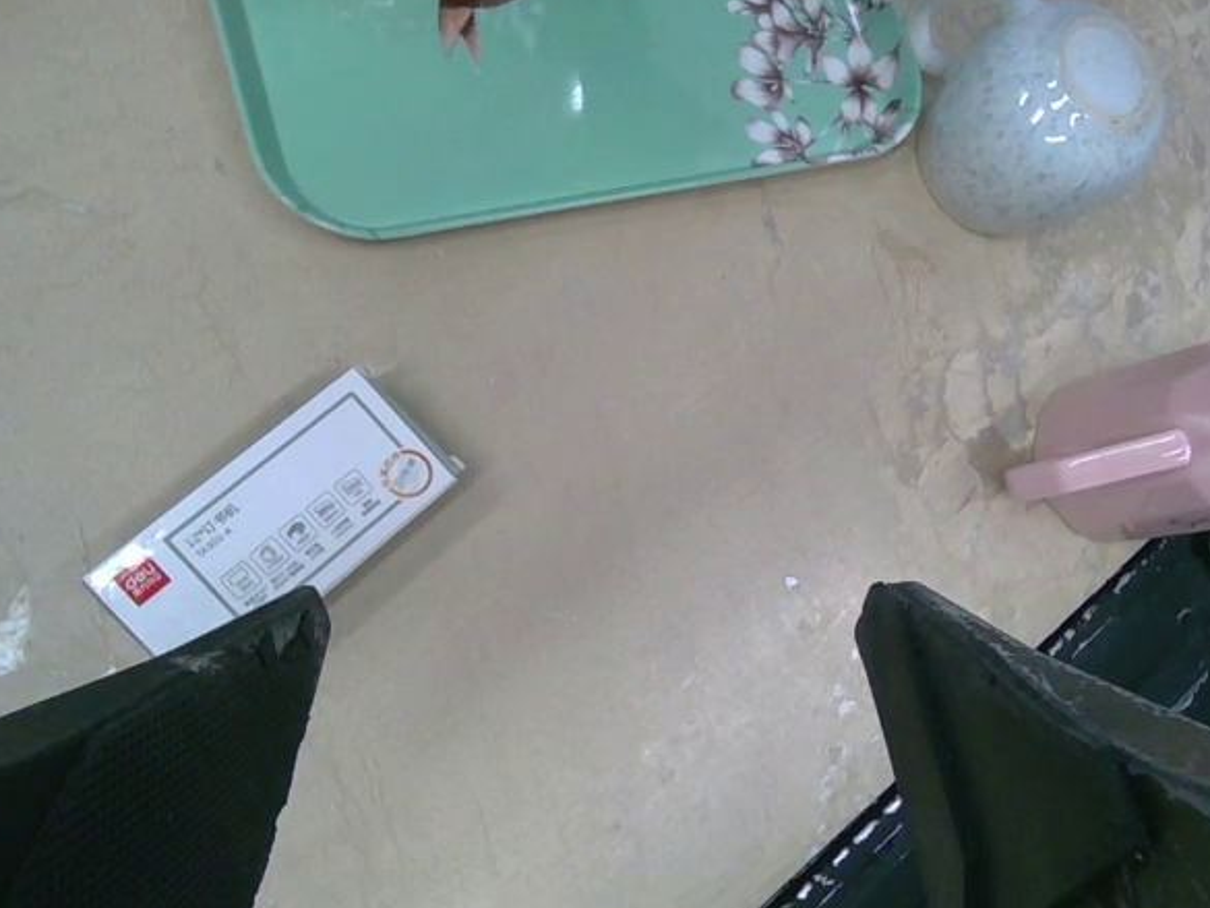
- If the camera had to dodge the small white box at pixel (x=325, y=487), which way should it dodge, left or right?
A) left B) right
- B)
- Does dragging the speckled white mug leftward take it away from the middle of the image?
A) yes B) no
- B)
- Were the speckled white mug exchanged with an item placed at the very middle of the picture, in which direction, left or right, would the speckled white mug be carried?
A) left B) right
- A)
